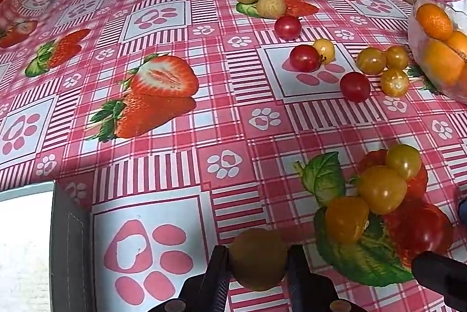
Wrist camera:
Input: Suppose a depth sensor read the red cherry tomato @ column 355, row 85 as exactly as far away as the brown round fruit @ column 256, row 251, and the reading for the brown round fruit @ column 256, row 251 was accurate. Was the reading for the red cherry tomato @ column 355, row 85 too high or too low?
Output: too low
Input: Reading the scene left to right like a line of text, which comes first, the red cherry tomato @ column 355, row 85 or the brown round fruit @ column 256, row 251?
Output: the brown round fruit
Input: To have a horizontal scan of the image reach the red cherry tomato @ column 355, row 85 only after the brown round fruit @ column 256, row 251, should it begin at the left or right edge?
Output: left
